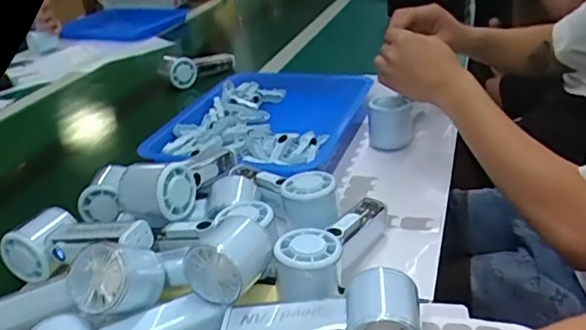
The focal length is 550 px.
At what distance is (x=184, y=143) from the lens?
0.77 m

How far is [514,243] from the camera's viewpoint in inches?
30.53

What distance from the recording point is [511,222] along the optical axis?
2.535 ft

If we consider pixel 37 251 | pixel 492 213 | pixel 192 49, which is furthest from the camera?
pixel 192 49

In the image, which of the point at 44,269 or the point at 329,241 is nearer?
the point at 329,241

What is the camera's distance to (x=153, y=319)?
0.46m

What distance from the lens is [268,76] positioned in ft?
3.29

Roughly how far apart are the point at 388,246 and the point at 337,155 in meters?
0.21

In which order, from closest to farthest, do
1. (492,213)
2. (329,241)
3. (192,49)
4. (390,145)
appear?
(329,241) → (390,145) → (492,213) → (192,49)

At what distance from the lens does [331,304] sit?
0.43m

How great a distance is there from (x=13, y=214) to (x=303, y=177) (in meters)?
1.80

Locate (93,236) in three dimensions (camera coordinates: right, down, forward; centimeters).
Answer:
(-18.8, 6.7, 52.1)

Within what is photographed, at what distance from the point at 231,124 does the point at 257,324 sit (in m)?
0.44

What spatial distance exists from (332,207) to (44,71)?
50.97 inches

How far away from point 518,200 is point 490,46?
31.4 cm

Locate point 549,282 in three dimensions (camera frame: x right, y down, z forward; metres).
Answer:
(0.315, 0.145, 0.678)

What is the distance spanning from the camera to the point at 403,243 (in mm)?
565

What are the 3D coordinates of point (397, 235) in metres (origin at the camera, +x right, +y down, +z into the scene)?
(0.108, 0.073, 0.571)

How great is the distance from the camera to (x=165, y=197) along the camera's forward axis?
0.54m

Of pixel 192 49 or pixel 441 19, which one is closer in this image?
pixel 441 19

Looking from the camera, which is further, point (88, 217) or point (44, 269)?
point (88, 217)

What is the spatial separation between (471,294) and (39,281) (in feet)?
1.77

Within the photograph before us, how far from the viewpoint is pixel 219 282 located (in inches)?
17.58
